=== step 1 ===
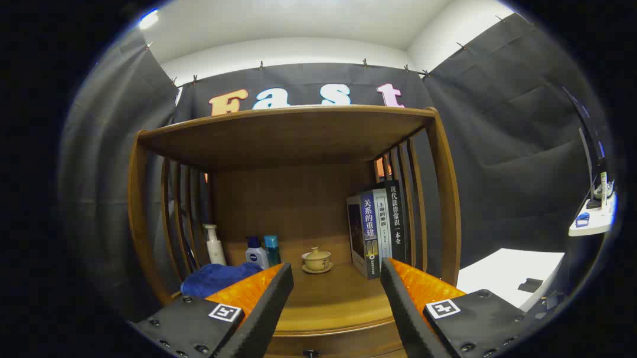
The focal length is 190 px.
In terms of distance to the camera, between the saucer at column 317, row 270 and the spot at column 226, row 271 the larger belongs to the saucer at column 317, row 270.
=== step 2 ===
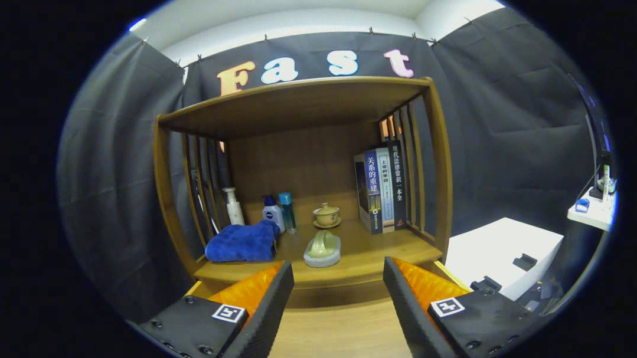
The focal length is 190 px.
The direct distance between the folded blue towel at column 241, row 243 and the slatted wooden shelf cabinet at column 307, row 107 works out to 37 cm.
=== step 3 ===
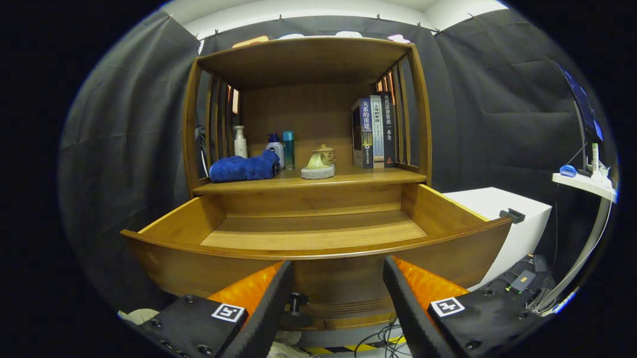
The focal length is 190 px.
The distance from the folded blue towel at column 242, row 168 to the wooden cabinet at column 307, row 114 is 38 cm.
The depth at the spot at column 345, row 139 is 71 cm.
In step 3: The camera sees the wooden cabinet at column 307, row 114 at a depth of 69 cm.
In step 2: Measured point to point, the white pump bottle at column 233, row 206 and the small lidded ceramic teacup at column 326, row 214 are 30 cm apart.
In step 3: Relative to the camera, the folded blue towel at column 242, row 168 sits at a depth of 45 cm.
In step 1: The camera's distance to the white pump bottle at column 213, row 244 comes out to 45 cm.
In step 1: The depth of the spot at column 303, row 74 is 108 cm.
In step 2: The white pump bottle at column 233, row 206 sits 56 cm from the camera.
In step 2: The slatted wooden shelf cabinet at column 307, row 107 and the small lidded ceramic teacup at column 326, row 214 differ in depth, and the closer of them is the slatted wooden shelf cabinet.
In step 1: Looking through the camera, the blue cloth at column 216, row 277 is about 31 cm away.
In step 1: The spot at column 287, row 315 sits 25 cm from the camera.
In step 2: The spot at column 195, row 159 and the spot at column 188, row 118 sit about 18 cm from each other.
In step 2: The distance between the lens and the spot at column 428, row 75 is 89 cm.
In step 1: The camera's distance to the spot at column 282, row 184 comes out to 58 cm.
